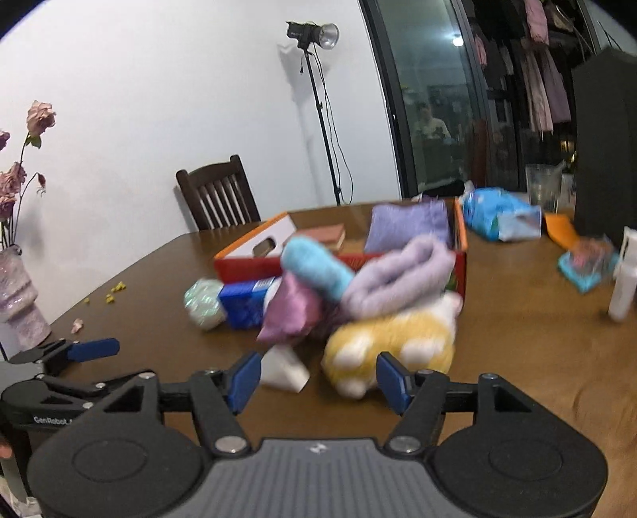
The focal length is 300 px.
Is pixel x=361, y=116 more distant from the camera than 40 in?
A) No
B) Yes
B

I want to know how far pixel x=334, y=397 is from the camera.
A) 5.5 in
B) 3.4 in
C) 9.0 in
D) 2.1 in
C

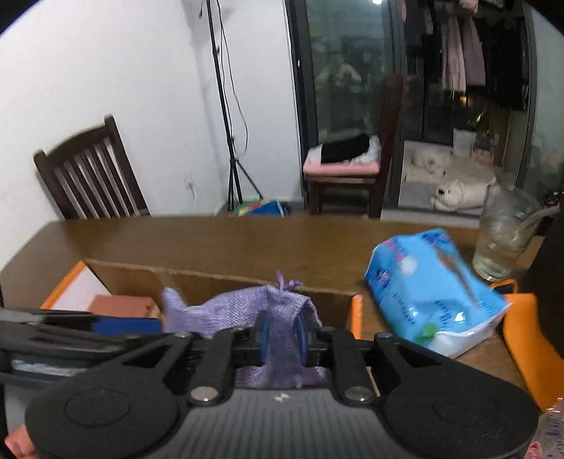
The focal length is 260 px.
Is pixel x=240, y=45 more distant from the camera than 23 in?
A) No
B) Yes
B

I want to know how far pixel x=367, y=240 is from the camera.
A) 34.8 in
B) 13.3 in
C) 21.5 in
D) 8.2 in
B

